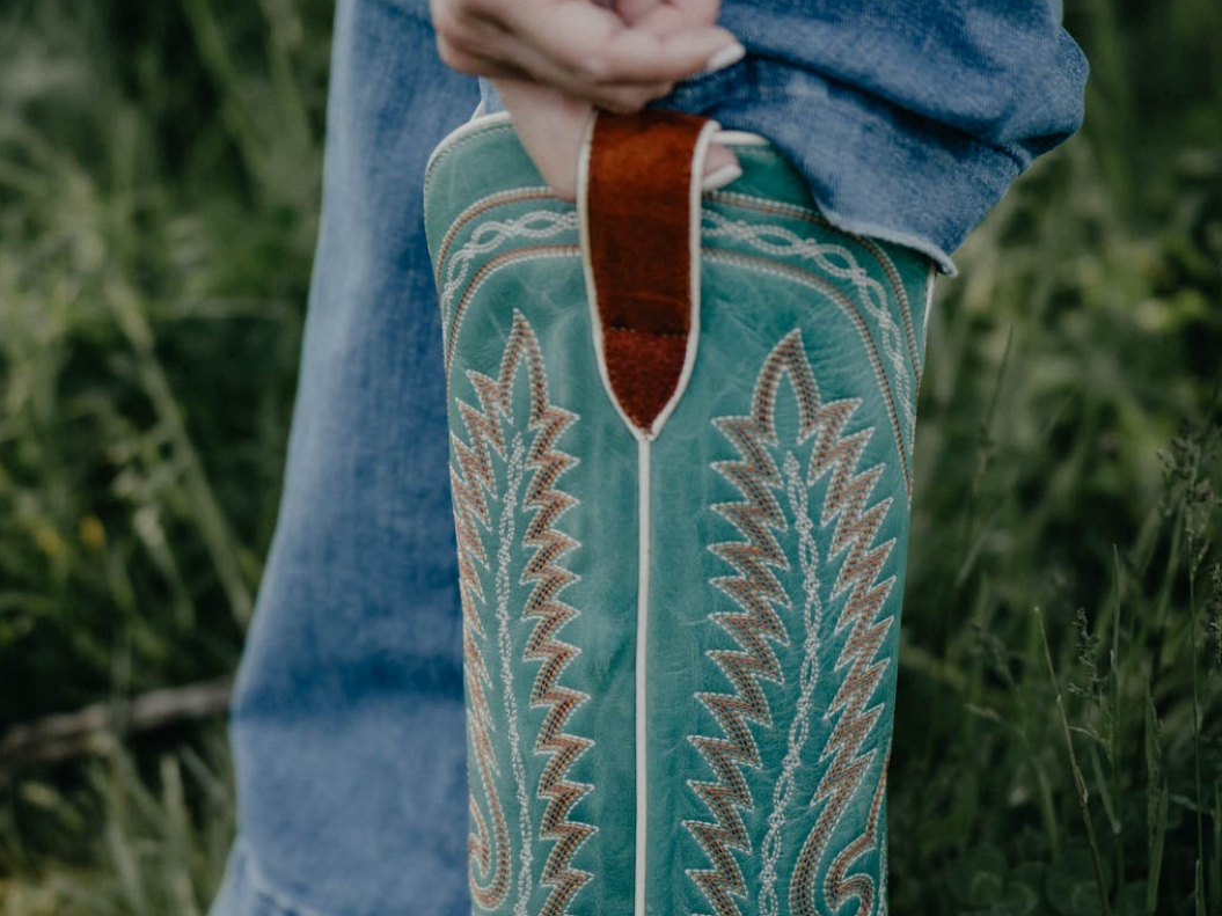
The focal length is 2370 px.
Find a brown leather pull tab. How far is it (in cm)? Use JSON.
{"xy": [644, 254], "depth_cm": 69.7}
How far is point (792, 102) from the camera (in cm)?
69.1
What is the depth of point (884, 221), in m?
0.705
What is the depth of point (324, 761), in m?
0.957
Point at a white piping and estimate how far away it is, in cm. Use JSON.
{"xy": [641, 625], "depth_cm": 74.3}
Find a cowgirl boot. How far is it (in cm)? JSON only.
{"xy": [628, 816], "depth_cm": 76.6}
